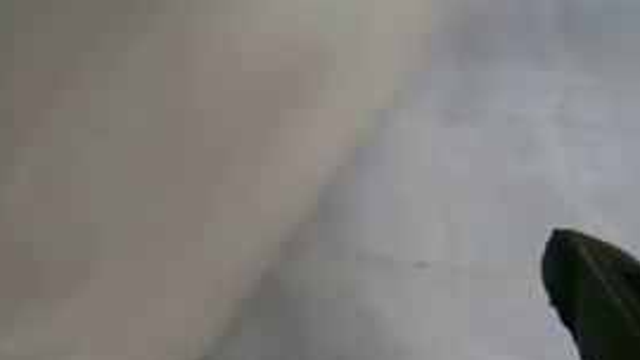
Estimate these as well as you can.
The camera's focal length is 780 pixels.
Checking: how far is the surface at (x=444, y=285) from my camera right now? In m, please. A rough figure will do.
0.73
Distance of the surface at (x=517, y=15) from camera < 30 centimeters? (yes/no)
no
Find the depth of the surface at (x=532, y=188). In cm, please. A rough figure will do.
74
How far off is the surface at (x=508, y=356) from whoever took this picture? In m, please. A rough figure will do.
0.72
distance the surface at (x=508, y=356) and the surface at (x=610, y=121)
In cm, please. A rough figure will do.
23
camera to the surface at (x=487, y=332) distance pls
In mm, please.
719
